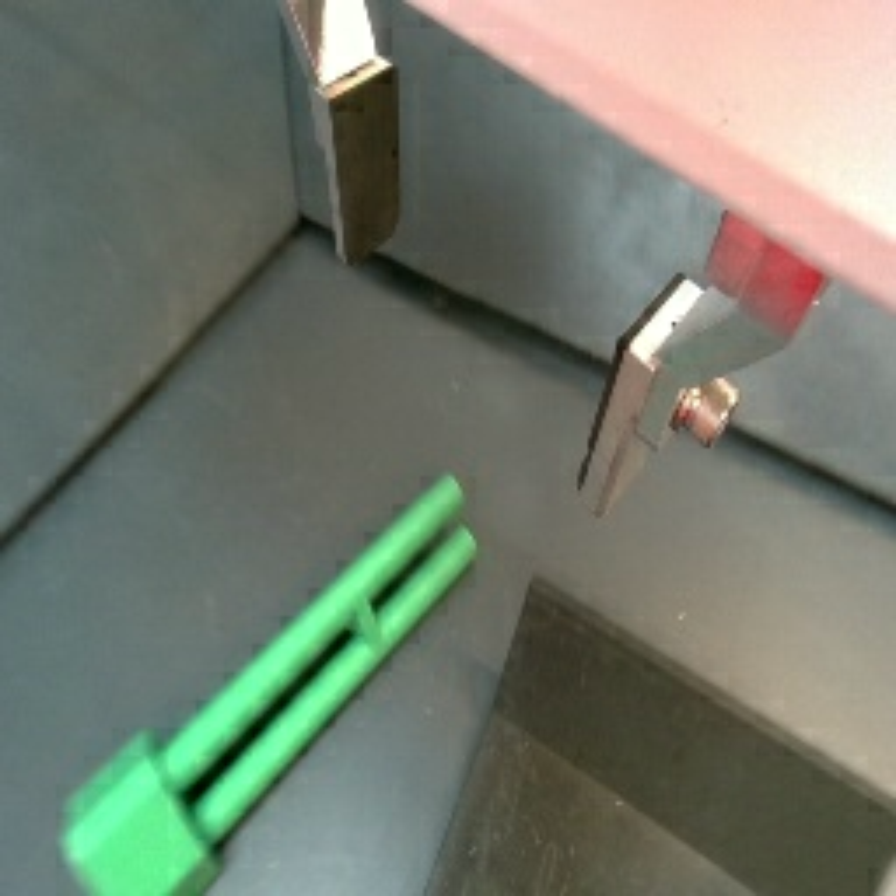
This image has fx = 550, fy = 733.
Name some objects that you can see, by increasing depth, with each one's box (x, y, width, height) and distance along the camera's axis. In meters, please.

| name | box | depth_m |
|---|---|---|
| green plastic part | [63, 476, 413, 420] | 0.158 |
| dark gray tray | [427, 581, 469, 315] | 0.187 |

